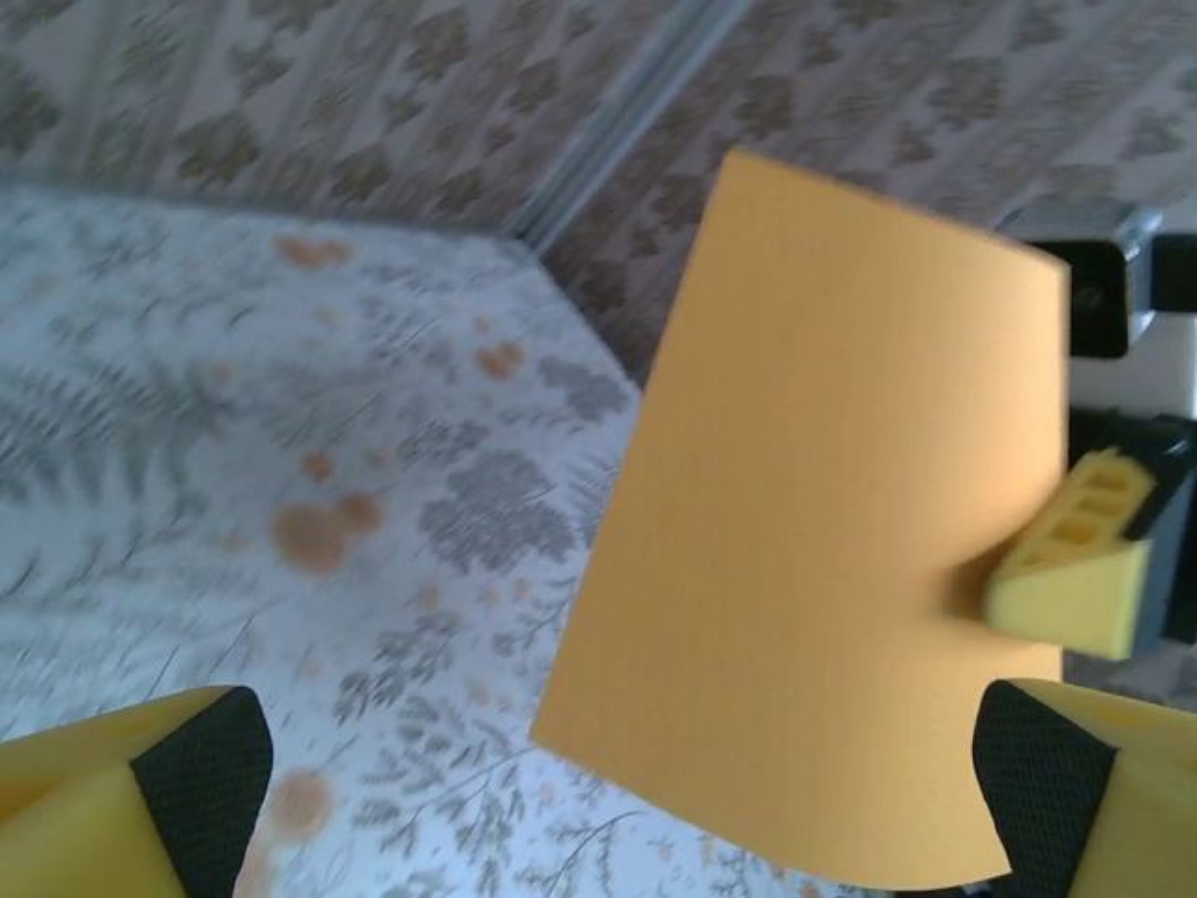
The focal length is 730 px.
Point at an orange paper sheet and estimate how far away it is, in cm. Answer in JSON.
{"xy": [778, 659], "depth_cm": 19.5}
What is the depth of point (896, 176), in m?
0.724
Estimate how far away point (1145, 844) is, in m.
0.065
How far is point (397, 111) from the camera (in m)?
0.628
